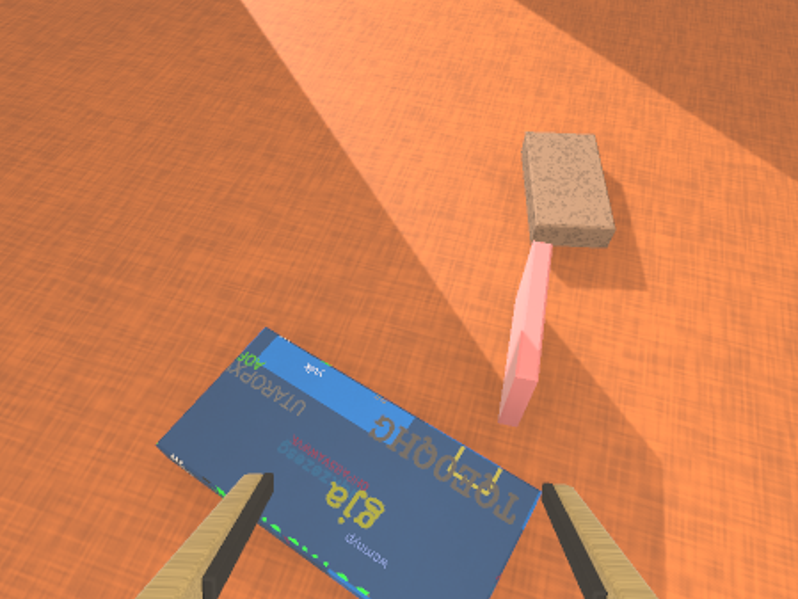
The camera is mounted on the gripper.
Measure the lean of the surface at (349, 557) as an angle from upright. 90°
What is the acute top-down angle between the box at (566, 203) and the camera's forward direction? 3°
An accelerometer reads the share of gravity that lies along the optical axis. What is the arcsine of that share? 55°
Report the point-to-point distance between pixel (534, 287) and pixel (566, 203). 0.07 m
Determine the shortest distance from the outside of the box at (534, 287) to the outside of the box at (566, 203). 0.03 m
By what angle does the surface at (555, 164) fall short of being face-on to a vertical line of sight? 0°
